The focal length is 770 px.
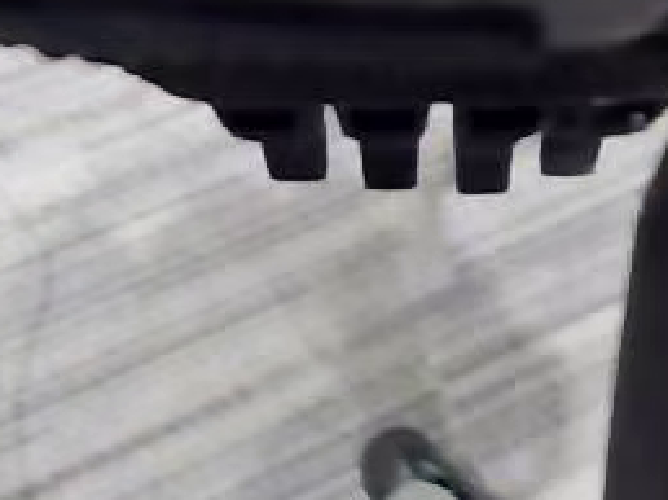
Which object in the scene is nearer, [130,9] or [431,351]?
[130,9]

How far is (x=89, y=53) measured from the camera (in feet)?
0.21

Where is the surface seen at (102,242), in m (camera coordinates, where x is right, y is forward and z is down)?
(-0.172, 0.609, -0.007)

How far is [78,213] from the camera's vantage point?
61.0cm

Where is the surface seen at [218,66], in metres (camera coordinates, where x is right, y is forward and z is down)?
(-0.010, 0.069, -0.016)

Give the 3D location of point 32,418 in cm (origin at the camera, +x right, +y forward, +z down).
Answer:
(-21.7, 60.9, 12.2)

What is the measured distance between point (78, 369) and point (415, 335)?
0.825ft

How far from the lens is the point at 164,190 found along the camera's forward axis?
0.61m

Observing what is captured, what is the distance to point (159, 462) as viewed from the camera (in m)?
0.61

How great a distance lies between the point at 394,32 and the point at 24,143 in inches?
23.72

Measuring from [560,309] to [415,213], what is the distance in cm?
13.9

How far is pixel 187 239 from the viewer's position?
608 mm

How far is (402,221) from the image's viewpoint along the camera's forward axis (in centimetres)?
60.6

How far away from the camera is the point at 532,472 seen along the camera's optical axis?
2.004ft

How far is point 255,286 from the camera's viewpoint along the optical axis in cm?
60.7

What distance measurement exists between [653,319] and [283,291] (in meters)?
0.55

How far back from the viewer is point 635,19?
56 millimetres

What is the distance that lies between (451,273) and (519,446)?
5.76 inches

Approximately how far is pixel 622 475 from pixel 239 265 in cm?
54.6
